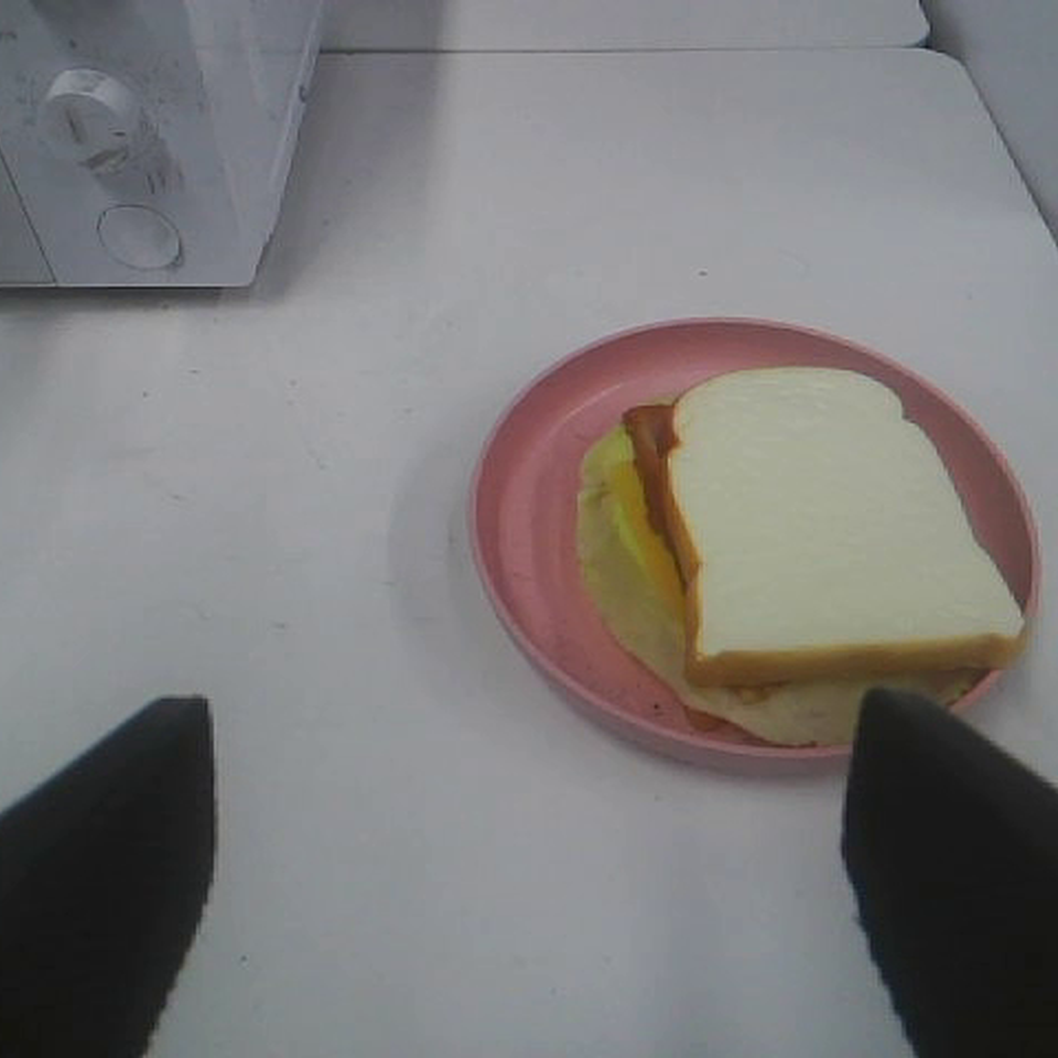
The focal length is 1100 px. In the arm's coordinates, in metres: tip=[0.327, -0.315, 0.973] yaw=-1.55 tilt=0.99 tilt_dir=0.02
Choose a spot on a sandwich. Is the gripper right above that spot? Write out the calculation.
Sandwich: pixel (818, 519)
Spot straight below the gripper: below the picture
Error right in the picture ≈ 0.107 m
Error up in the picture ≈ 0.169 m
Picture right, in the arm's axes = (cos(yaw), sin(yaw)) = (cos(-1.55), sin(-1.55)) = (0.021, -1.000)
Picture up, in the arm's axes = (-sin(yaw), cos(yaw)) = (1.000, 0.021)
Move = error right * picture right + error up * picture up = 0.107 * (0.021, -1.000) + 0.169 * (1.000, 0.021) = (0.171, -0.103) m
New position = tip + move = (0.327, -0.315) + (0.171, -0.103) = (0.498, -0.418) m
Length of the move = sqrt(0.171^2 + (-0.103)^2) = 0.200 m
Lined up (within 0.02 m)? 0.200 >= 0.02, so no
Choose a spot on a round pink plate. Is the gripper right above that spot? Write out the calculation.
Round pink plate: pixel (525, 505)
Spot straight below the gripper: below the picture
Error right in the picture ≈ 0.005 m
Error up in the picture ≈ 0.208 m
Picture right, in the arm's axes = (cos(yaw), sin(yaw)) = (cos(-1.55), sin(-1.55)) = (0.021, -1.000)
Picture up, in the arm's axes = (-sin(yaw), cos(yaw)) = (1.000, 0.021)
Move = error right * picture right + error up * picture up = 0.005 * (0.021, -1.000) + 0.208 * (1.000, 0.021) = (0.208, -0.001) m
New position = tip + move = (0.327, -0.315) + (0.208, -0.001) = (0.535, -0.316) m
Length of the move = sqrt(0.208^2 + (-0.001)^2) = 0.208 m
Lined up (within 0.02 m)? 0.208 >= 0.02, so no
